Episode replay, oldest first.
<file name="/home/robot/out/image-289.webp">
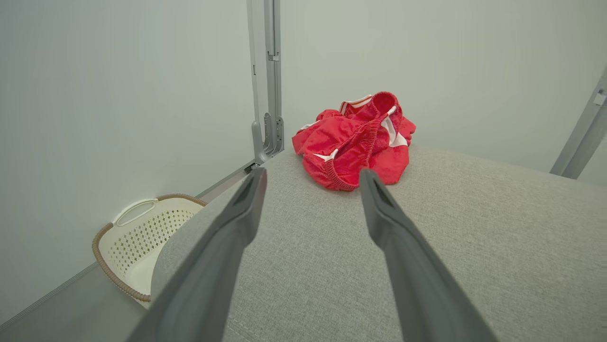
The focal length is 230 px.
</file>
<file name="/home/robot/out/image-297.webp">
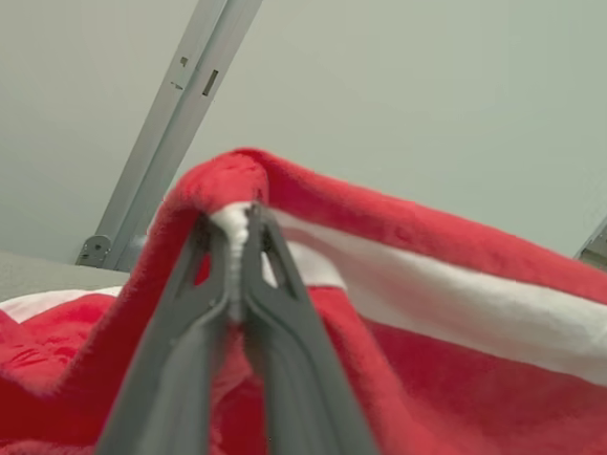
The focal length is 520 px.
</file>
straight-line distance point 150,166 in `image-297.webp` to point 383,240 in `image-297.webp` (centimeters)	58.2
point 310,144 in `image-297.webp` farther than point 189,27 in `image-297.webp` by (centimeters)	18.9
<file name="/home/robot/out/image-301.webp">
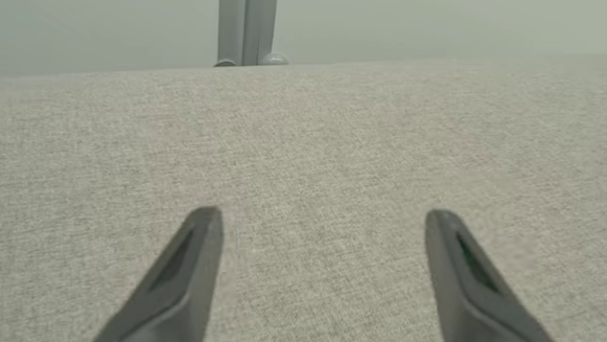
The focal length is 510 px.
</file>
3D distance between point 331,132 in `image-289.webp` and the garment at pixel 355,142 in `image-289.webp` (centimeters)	4.7
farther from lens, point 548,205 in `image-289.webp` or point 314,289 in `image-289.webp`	point 548,205 in `image-289.webp`
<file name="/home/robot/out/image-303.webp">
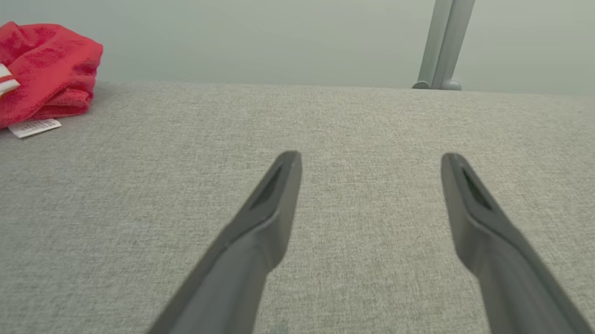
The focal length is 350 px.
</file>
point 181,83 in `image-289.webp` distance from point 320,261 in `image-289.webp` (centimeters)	61.1
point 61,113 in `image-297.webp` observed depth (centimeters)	55.4
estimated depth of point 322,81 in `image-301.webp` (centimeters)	34.2
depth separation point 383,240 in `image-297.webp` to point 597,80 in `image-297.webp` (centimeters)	89.4
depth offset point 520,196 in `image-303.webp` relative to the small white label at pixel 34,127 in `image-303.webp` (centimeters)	-6.5
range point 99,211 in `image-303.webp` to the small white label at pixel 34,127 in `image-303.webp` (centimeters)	11.7
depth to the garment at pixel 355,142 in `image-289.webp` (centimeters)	36.5
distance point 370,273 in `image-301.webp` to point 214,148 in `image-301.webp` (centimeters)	10.0
